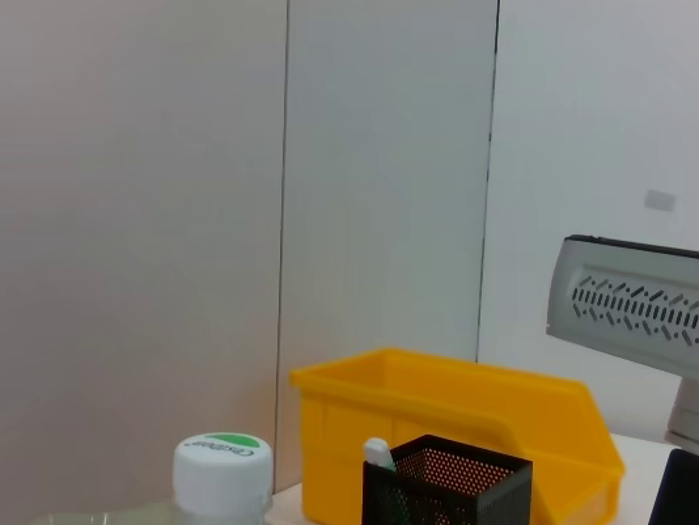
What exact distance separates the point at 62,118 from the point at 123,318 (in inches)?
5.28

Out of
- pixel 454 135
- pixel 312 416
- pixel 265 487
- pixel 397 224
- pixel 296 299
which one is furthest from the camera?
pixel 454 135

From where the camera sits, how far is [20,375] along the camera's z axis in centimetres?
45.8

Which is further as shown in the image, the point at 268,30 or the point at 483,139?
the point at 483,139

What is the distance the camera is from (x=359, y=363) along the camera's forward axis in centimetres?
67.4

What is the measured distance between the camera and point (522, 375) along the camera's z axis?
640 millimetres

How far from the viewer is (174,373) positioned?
0.563 m

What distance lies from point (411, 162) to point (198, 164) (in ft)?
1.041

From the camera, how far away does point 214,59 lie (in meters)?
0.564

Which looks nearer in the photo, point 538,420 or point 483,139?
point 538,420

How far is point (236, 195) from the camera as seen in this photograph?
598mm

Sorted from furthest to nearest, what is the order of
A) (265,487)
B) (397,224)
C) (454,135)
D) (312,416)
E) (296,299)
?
(454,135) → (397,224) → (296,299) → (312,416) → (265,487)

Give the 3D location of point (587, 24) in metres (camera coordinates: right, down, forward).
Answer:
(0.267, -0.269, 0.923)

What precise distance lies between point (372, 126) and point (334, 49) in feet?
0.302

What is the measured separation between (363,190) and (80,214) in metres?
0.325

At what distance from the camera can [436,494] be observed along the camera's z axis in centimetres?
41.9

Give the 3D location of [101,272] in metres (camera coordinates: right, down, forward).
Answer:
(-0.156, 0.007, 0.498)

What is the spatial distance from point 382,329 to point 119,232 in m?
0.363

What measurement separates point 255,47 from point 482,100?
426 millimetres

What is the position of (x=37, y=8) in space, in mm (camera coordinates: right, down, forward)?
(-173, -141, 442)

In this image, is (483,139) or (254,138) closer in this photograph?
(254,138)

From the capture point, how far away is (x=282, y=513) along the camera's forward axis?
0.635 meters

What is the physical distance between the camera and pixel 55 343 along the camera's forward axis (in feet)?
1.560
